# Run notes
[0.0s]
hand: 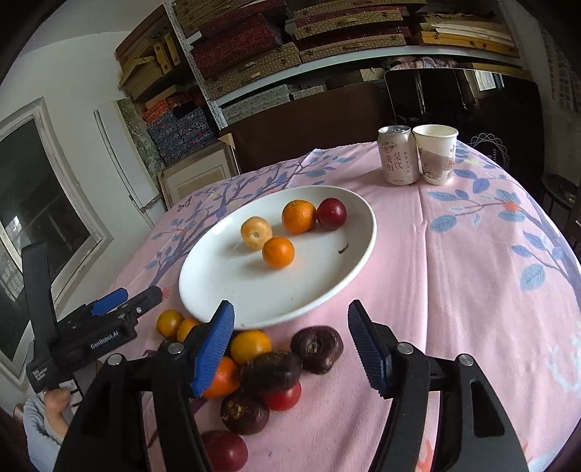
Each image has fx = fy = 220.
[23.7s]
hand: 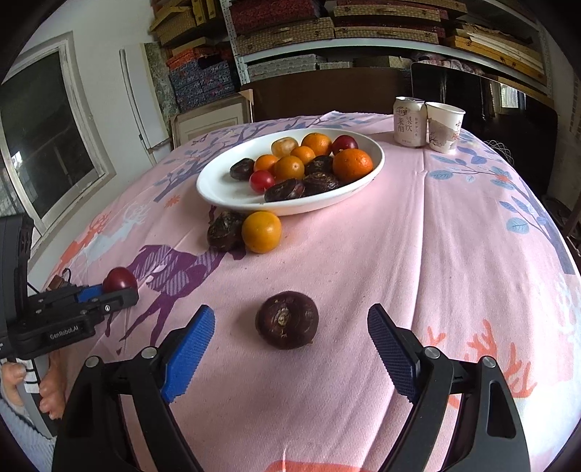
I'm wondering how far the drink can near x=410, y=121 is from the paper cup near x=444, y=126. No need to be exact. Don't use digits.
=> Six centimetres.
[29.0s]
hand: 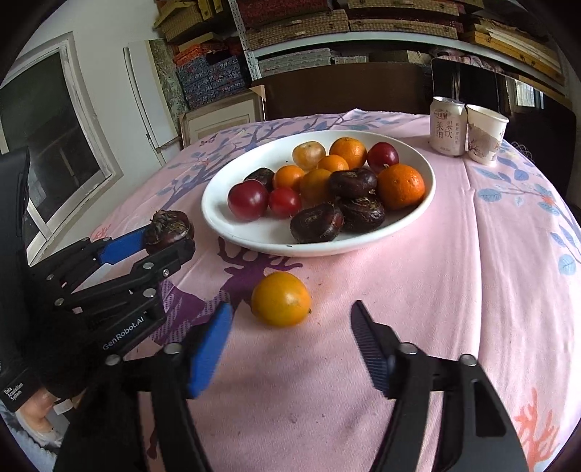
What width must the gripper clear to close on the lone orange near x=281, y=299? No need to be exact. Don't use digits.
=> Four centimetres.
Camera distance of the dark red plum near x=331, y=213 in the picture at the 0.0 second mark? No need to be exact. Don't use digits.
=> Twenty-seven centimetres.
